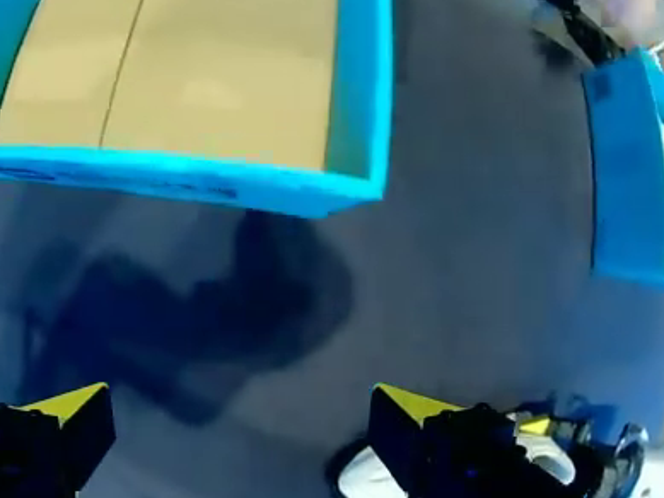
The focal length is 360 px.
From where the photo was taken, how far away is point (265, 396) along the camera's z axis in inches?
12.65

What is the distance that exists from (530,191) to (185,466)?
1.626 ft

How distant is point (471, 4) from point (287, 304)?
451mm

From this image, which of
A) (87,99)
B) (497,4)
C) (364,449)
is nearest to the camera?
(87,99)

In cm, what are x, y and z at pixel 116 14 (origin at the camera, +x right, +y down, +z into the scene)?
(-20.9, -25.6, 27.2)

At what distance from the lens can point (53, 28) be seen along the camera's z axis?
254mm

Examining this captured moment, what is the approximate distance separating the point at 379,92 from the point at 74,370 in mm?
360

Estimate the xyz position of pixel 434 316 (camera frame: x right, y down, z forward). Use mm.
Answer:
(108, 68, 361)

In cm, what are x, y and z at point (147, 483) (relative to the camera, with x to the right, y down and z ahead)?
(-18.3, 25.9, 29.3)

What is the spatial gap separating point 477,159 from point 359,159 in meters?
0.218

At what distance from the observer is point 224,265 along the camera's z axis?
31.0 cm

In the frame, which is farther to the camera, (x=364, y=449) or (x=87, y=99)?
(x=364, y=449)

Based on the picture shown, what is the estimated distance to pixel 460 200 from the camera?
36.6 cm

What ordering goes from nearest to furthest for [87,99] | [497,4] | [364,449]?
[87,99]
[364,449]
[497,4]

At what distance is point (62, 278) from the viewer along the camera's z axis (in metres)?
0.272

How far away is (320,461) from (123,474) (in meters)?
0.216

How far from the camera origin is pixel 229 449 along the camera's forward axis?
1.031ft

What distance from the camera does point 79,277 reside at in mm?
276

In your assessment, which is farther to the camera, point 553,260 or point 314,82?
point 553,260

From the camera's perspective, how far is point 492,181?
37.8cm

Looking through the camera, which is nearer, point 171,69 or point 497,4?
point 171,69

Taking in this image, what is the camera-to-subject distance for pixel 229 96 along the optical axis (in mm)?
303

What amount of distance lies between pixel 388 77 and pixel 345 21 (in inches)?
5.86
